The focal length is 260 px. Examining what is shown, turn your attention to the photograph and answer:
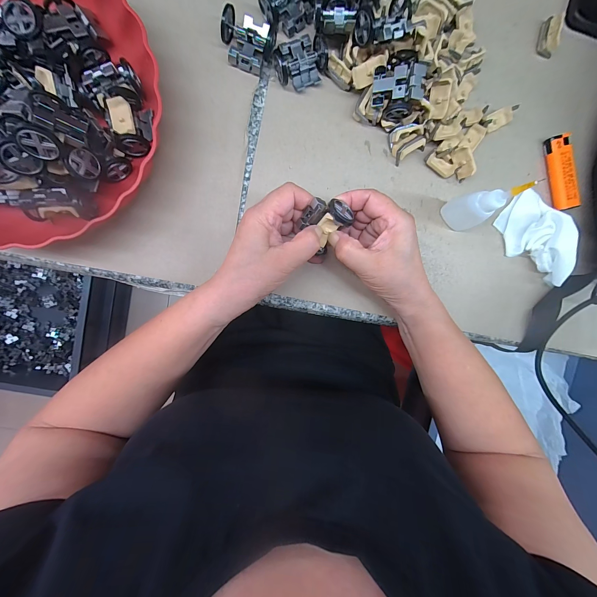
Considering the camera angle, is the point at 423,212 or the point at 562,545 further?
the point at 423,212

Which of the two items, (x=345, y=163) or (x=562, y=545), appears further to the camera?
(x=345, y=163)

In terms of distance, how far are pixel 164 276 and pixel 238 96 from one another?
19.7 centimetres

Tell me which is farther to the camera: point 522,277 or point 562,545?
point 522,277

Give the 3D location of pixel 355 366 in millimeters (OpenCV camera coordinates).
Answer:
(72, 87, 337)

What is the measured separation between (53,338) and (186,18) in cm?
101.5

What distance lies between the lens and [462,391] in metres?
0.252

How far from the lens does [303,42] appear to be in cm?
26.2

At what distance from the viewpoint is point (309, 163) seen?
0.278 meters

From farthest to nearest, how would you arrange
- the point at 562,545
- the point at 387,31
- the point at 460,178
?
the point at 460,178 > the point at 387,31 > the point at 562,545

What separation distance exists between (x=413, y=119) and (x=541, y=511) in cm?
35.3

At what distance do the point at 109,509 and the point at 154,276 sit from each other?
0.195 meters

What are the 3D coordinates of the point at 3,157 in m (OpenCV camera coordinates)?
(-0.223, -0.107, 0.199)

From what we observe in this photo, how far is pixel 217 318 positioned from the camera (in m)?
0.229

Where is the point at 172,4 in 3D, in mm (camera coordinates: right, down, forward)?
(-124, -289, 260)

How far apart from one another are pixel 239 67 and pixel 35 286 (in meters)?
0.993

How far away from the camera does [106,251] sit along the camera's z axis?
26.6 centimetres

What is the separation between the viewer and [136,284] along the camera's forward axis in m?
0.280

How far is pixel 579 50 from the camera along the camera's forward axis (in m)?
0.295

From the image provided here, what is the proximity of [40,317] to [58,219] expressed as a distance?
904 mm

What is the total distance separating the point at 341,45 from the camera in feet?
0.881

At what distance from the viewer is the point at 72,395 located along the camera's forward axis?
0.752ft

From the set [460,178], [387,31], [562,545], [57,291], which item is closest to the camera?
[562,545]
